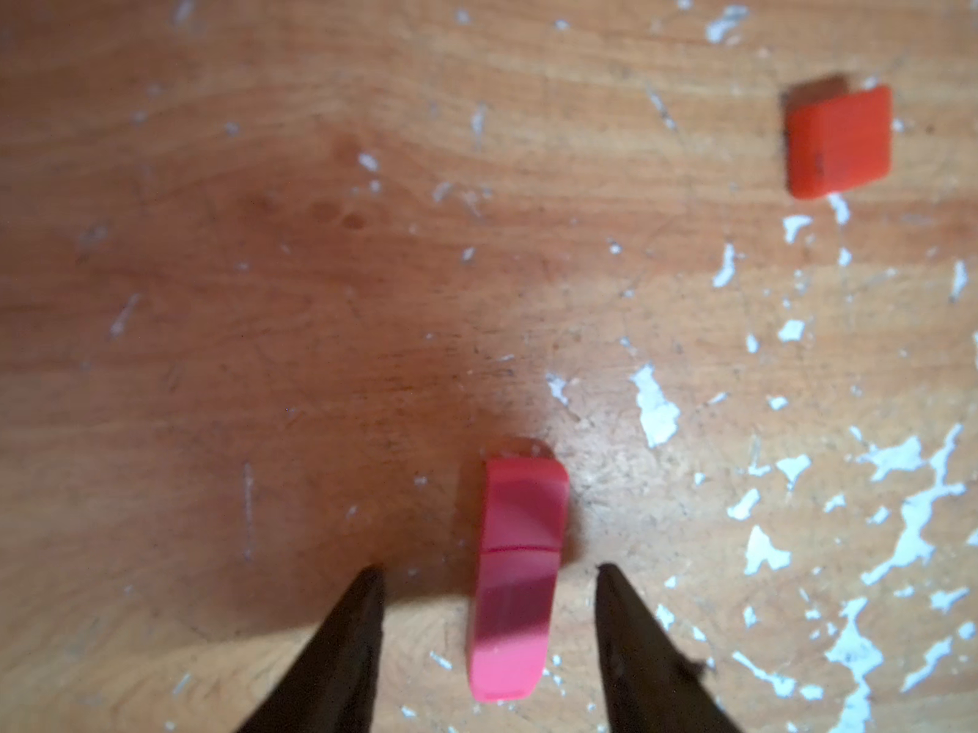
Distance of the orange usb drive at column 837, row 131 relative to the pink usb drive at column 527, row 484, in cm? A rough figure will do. 9cm.
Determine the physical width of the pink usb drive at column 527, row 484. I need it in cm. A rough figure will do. 2cm.
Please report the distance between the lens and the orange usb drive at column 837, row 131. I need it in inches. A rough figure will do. 3in.
